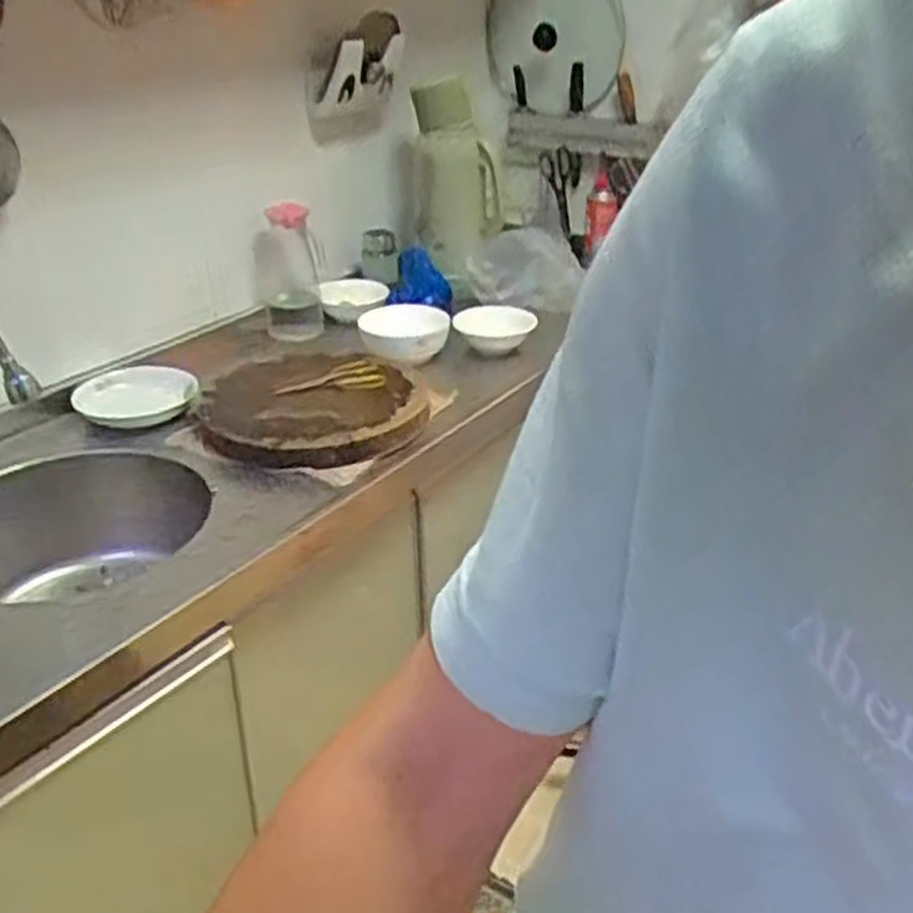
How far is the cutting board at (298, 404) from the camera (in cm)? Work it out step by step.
Opposite edges: (195, 411), (430, 410)
Real span ≈ 36.6 cm
Apparent span = √((430 - 195)² + (411 - 410)²) = 235 px
Focal length ≈ 900 px
Distance = focal length × real span / apparent span = 900 × 36.6 / 235 = 140.2 cm
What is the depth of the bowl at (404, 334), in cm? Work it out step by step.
Opposite edges: (357, 329), (450, 329)
Real span ≈ 16.3 cm
Apparent span = 450 - 357 = 93 px
Distance = focal length × real span / apparent span = 900 × 16.3 / 93 = 157.7 cm
